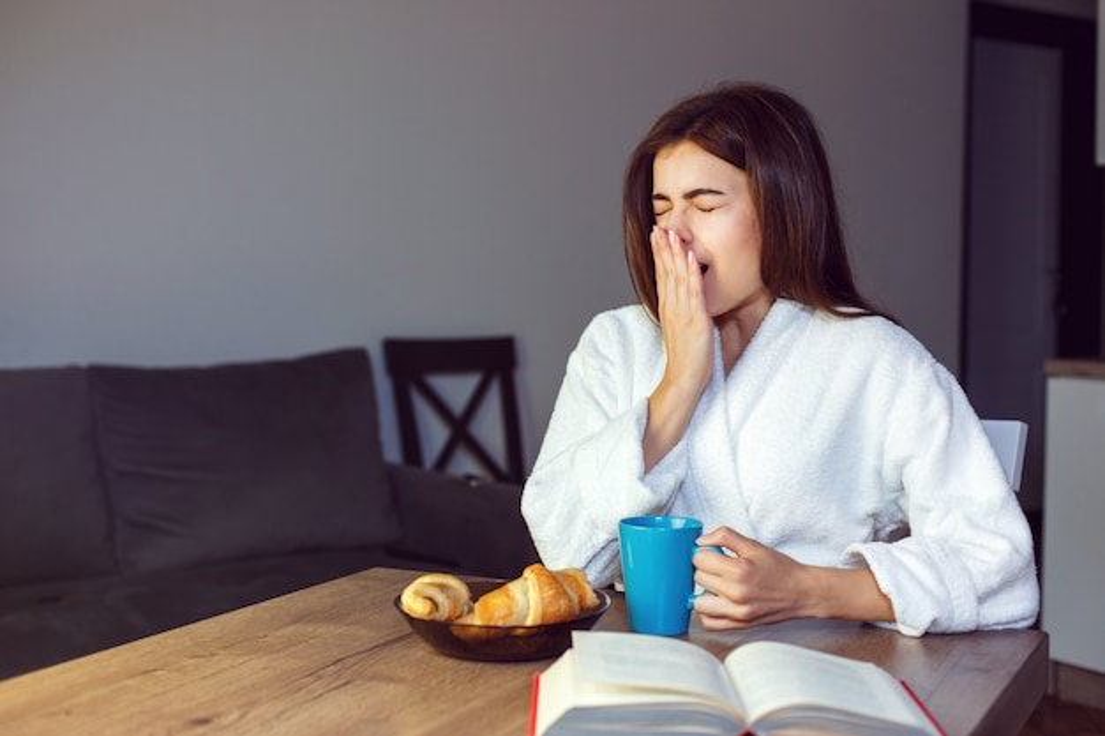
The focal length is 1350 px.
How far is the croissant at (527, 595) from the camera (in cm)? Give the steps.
Edge pixels: (464, 616), (598, 606)
Real span ~ 11.6 cm
Span in pixels = sqrt((598 - 464)**2 + (616 - 606)**2) = 134 px
Distance = focal length * real span / span in pixels = 1350 * 11.6 / 134 = 116.9 cm
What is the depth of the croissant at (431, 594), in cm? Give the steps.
Edge pixels: (399, 597), (472, 601)
Real span ~ 6.4 cm
Span in pixels = sqrt((472 - 399)**2 + (601 - 597)**2) = 73 px
Distance = focal length * real span / span in pixels = 1350 * 6.4 / 73 = 118.4 cm
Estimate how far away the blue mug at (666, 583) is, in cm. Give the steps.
Edge pixels: (661, 515), (661, 636)
Real span ~ 10.8 cm
Span in pixels = 636 - 515 = 121 px
Distance = focal length * real span / span in pixels = 1350 * 10.8 / 121 = 120.5 cm
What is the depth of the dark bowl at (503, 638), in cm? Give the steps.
Edge pixels: (393, 606), (610, 606)
Real span ~ 18.5 cm
Span in pixels = 610 - 393 = 217 px
Distance = focal length * real span / span in pixels = 1350 * 18.5 / 217 = 115.1 cm
